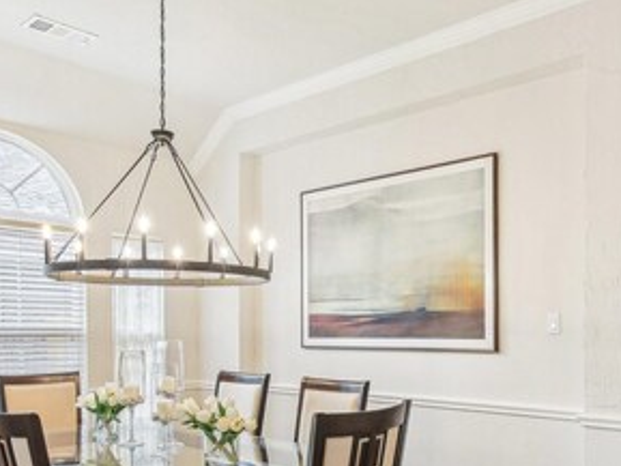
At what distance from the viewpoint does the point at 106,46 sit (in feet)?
14.2

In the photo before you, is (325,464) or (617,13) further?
(617,13)

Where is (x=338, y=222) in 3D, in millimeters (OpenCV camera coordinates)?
(202, -58, 4647)

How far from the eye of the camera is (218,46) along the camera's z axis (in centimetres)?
428

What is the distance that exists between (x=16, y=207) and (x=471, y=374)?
10.4 feet

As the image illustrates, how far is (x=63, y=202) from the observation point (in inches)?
200

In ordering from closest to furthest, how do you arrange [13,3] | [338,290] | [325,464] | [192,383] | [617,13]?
1. [325,464]
2. [617,13]
3. [13,3]
4. [338,290]
5. [192,383]

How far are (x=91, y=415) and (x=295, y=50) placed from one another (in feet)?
7.75

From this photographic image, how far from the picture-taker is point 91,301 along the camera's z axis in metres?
5.05

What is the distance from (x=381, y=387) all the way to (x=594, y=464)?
1514 millimetres

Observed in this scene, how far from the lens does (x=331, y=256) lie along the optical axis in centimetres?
465

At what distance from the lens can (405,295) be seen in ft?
13.7

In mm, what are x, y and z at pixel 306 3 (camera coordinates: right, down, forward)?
(1, -1147, 3711)

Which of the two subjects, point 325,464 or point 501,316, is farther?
point 501,316

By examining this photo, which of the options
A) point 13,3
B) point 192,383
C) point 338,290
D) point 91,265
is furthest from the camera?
point 192,383

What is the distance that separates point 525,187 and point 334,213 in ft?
4.63

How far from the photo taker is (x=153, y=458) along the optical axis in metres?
2.91

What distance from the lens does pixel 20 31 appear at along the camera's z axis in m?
4.15

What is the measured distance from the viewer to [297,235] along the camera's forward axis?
4946mm

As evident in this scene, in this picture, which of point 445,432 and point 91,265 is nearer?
point 91,265

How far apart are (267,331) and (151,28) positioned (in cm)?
218

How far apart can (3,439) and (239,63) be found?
2.87 meters

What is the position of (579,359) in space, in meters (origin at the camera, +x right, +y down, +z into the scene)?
(1.38, 0.65, 3.36)
